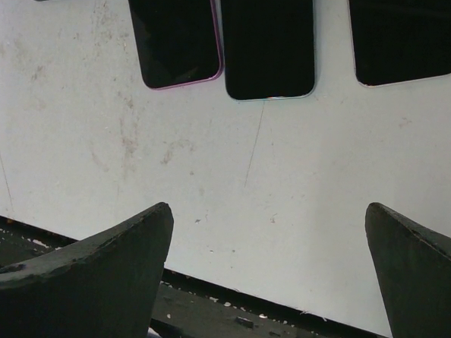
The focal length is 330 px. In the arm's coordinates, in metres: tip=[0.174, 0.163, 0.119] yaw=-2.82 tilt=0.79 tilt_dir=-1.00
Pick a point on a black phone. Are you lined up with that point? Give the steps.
Black phone: pixel (406, 19)
Going straight down, the gripper lands at: (304, 176)
Error right in the picture ≈ 0.071 m
Error up in the picture ≈ 0.110 m
Picture right, in the arm's axes = (cos(yaw), sin(yaw)) = (cos(-2.82), sin(-2.82)) = (-0.949, -0.316)
Picture up, in the arm's axes = (-sin(yaw), cos(yaw)) = (0.316, -0.949)
Move = error right × picture right + error up × picture up = 0.071 × (-0.949, -0.316) + 0.110 × (0.316, -0.949) = (-0.033, -0.127) m
Target = tip + move = (0.174, 0.163) + (-0.033, -0.127) = (0.141, 0.036) m
Distance to move = √((-0.033)² + (-0.127)²) = 0.131 m
Lined up (within 0.02 m)? 0.131 ≥ 0.02, so no
